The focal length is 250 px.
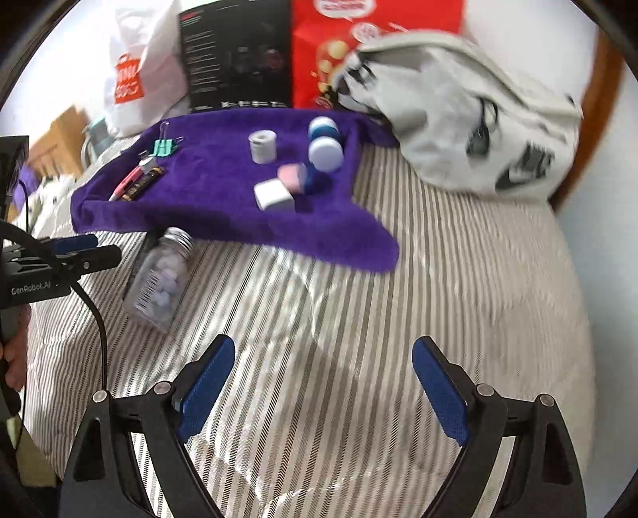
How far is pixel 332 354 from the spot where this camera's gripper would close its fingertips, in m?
0.03

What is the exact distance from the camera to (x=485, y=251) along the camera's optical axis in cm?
20.9

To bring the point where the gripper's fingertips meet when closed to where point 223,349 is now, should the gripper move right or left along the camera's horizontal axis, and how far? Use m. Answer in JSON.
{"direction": "left", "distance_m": 0.044}

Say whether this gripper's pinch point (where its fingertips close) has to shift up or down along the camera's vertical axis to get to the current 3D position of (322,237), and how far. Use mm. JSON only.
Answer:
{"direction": "up", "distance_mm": 60}

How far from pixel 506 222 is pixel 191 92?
21.90 inches

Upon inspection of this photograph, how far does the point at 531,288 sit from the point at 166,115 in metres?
0.63

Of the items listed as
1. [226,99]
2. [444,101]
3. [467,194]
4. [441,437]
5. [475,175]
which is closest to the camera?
[441,437]

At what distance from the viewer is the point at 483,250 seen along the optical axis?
0.692 feet

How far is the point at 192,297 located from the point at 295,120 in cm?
25.6

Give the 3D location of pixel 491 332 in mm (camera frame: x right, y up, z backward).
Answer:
(139, -51, -165)

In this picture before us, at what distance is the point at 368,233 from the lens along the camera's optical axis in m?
0.18

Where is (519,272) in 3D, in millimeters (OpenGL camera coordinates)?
(205, -2, -198)

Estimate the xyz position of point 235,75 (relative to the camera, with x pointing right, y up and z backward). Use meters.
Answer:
(-0.149, 0.326, -0.291)

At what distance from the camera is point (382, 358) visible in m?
0.15

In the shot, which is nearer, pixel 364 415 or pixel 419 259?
pixel 364 415

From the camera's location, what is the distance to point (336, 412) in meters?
0.14

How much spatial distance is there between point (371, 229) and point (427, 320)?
3.18 inches

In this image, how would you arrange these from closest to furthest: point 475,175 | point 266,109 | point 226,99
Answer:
1. point 475,175
2. point 266,109
3. point 226,99

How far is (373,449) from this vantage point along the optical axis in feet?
0.40

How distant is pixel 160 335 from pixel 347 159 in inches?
8.96

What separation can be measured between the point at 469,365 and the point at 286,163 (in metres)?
0.27

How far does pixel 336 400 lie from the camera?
0.459 ft

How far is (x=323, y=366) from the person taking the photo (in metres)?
0.15

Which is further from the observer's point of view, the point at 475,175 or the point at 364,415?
the point at 475,175

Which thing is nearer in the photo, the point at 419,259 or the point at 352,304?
the point at 352,304

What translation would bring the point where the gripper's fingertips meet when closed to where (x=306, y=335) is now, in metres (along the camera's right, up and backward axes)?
(-0.013, -0.008, -0.033)

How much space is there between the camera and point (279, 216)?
0.554 feet
